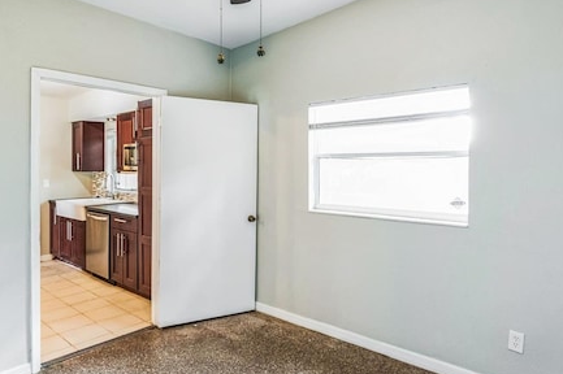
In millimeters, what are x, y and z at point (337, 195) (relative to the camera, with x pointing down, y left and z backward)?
(65, -474, -3110)

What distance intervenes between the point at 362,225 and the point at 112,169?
435 cm

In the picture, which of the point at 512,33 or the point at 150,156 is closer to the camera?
the point at 512,33

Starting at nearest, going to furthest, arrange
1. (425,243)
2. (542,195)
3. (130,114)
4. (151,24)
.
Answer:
(542,195)
(425,243)
(151,24)
(130,114)

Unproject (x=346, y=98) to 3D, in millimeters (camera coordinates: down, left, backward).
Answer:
(-703, -511, -2845)

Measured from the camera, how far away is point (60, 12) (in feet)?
8.44

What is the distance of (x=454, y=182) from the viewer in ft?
7.93

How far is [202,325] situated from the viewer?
323cm

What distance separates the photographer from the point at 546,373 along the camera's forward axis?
205 centimetres

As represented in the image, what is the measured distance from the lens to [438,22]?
2.33m

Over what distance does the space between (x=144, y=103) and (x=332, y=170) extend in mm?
2009

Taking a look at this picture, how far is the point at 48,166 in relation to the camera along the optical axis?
218 inches

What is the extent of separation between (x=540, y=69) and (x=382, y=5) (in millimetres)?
1134

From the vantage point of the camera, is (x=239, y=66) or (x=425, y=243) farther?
(x=239, y=66)

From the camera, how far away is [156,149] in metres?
3.17

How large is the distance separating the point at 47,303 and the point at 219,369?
2.30 m

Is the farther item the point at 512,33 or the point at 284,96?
the point at 284,96

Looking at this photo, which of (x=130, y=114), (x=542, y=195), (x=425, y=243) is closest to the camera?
(x=542, y=195)

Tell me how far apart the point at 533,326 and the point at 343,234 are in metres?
1.30

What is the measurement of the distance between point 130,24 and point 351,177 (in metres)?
2.19

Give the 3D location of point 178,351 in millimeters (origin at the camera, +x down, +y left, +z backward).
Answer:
(1199, 751, -2787)

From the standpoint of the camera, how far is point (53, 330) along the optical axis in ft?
10.4

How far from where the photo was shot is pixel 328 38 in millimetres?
2931
